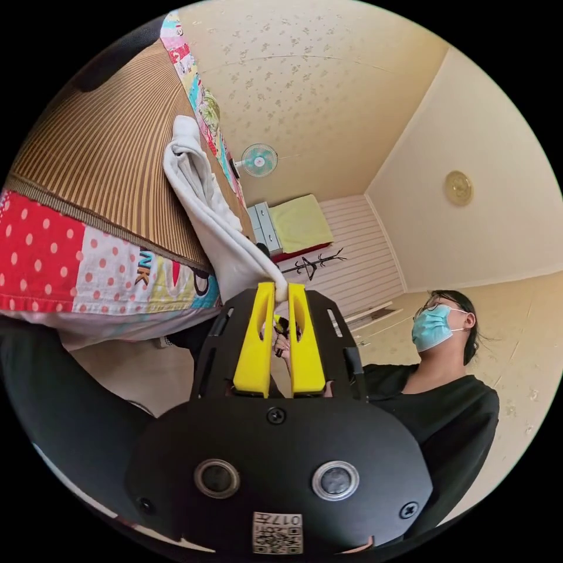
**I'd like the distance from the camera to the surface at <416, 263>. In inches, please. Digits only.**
103.3

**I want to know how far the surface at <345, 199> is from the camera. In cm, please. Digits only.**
333.0

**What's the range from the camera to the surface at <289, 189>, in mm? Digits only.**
2684

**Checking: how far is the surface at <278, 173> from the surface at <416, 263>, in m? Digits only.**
2.988

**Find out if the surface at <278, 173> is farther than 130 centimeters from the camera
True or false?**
True.

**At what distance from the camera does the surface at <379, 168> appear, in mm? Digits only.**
2447

